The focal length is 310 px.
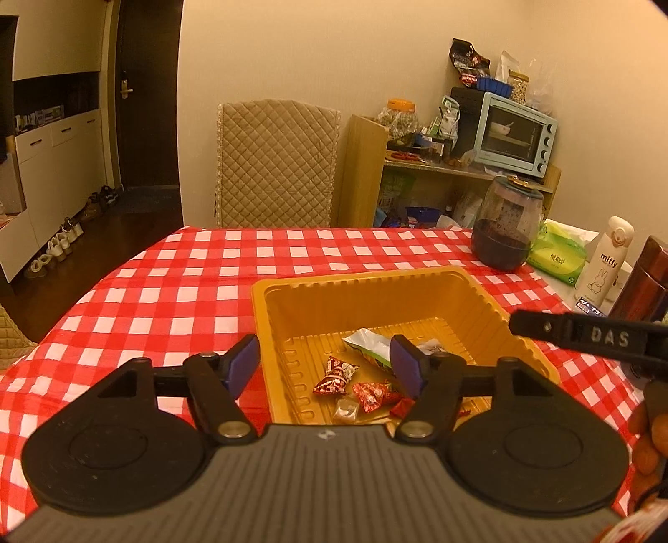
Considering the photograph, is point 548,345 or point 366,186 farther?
point 366,186

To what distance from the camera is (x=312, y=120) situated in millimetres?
1018

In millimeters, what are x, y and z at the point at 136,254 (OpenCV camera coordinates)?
(-1253, -61, 1789)

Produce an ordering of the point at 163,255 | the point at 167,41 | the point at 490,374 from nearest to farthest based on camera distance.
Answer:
the point at 490,374
the point at 163,255
the point at 167,41

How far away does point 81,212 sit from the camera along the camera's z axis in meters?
1.989

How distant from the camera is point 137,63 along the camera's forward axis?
6.690 ft

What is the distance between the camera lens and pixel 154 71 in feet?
6.928

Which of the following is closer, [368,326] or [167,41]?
[368,326]

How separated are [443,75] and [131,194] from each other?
9.280ft

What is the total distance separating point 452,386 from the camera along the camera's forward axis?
0.078m

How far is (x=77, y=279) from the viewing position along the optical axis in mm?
1475

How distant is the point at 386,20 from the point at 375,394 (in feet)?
4.568

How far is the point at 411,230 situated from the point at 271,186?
63.0 cm

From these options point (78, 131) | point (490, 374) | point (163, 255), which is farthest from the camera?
point (78, 131)

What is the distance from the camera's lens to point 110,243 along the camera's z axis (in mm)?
1848

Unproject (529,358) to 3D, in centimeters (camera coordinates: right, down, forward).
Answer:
(21.6, 10.1, 26.8)

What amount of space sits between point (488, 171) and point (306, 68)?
2.765ft

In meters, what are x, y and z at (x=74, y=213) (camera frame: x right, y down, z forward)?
(-2.048, -0.405, 1.896)

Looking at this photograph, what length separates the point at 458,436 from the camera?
2.14 inches

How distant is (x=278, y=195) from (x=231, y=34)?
71.3cm

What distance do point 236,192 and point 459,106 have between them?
0.969 meters

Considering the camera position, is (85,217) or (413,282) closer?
(413,282)

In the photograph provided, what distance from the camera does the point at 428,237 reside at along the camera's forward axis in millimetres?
608
